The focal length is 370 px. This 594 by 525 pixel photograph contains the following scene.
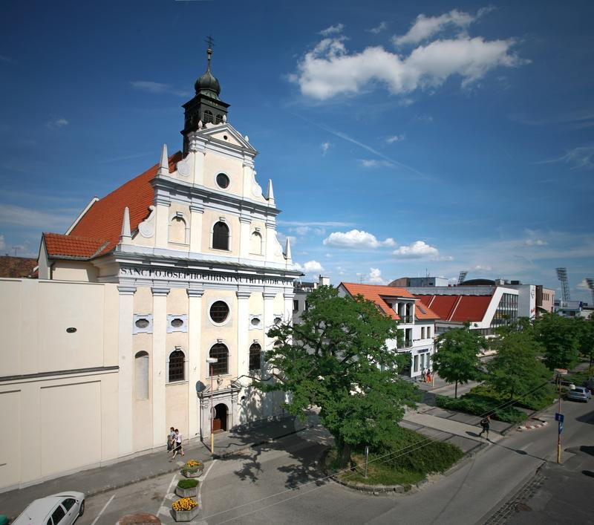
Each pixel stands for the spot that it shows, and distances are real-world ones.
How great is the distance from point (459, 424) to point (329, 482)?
45.0ft

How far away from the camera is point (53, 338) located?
18562 millimetres

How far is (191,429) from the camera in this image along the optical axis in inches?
898

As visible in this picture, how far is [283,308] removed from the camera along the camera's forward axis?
2883 cm

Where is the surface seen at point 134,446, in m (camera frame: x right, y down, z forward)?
(-9.08, 10.26, 20.52)

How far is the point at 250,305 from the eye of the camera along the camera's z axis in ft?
87.7

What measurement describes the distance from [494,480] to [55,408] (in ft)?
74.0

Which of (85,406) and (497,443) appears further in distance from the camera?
(497,443)

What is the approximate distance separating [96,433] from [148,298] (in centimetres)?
746

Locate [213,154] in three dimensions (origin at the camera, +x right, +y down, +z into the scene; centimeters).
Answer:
(-575, -740, 2533)

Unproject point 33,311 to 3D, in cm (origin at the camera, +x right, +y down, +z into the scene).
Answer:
(-1283, 238, 1791)

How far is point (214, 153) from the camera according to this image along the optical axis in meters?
25.4

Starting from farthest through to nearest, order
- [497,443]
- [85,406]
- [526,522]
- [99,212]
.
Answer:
1. [99,212]
2. [497,443]
3. [85,406]
4. [526,522]

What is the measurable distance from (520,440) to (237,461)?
18693mm

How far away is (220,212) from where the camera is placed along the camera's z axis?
2539cm

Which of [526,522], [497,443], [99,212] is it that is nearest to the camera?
[526,522]

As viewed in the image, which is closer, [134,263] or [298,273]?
[134,263]

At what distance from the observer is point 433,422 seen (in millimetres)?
27703

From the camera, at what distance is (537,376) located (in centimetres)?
2762

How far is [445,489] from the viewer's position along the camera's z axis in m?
17.8

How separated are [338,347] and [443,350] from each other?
1469 centimetres

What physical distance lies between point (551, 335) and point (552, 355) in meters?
2.15
